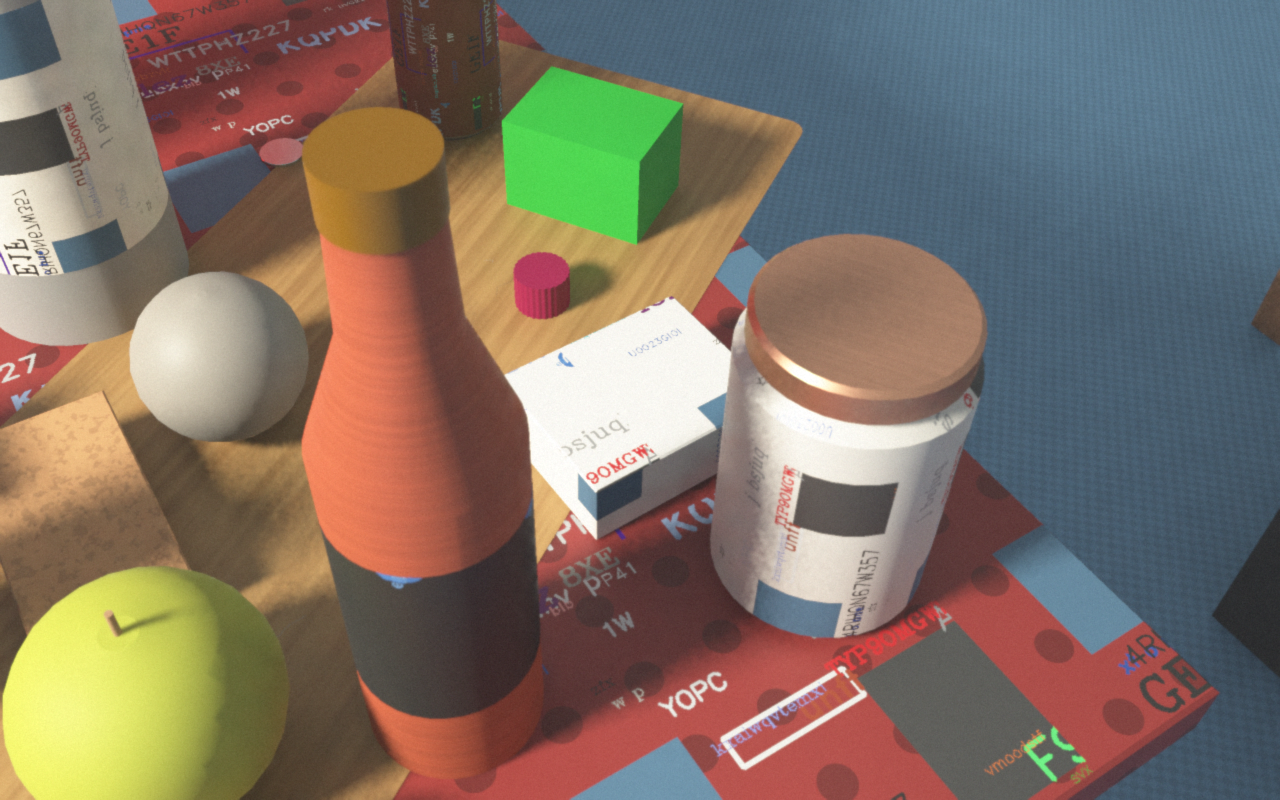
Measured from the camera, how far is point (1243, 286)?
172.4 cm

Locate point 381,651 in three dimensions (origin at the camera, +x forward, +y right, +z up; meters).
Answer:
(0.373, -0.075, -0.073)

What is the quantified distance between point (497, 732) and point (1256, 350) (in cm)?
149.2

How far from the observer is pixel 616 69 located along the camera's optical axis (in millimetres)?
2032

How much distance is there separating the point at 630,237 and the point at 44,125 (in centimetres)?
25.3

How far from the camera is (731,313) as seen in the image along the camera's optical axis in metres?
0.581

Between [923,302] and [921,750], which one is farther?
[921,750]

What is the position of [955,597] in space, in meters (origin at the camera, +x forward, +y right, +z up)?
(0.480, 0.117, -0.073)

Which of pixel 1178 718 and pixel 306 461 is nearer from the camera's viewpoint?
pixel 306 461

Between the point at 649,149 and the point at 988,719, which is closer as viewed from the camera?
the point at 988,719

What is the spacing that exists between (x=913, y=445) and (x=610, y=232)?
0.861 ft

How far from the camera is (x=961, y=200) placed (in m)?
1.832

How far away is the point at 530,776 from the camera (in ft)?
1.401

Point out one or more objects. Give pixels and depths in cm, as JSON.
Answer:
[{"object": "block", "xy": [592, 154], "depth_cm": 58.3}, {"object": "ball", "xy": [218, 357], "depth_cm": 47.4}]

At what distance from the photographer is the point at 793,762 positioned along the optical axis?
0.433 meters

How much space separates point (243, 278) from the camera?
0.498 m

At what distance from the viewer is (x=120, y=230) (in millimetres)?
530

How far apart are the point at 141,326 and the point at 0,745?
0.155 m
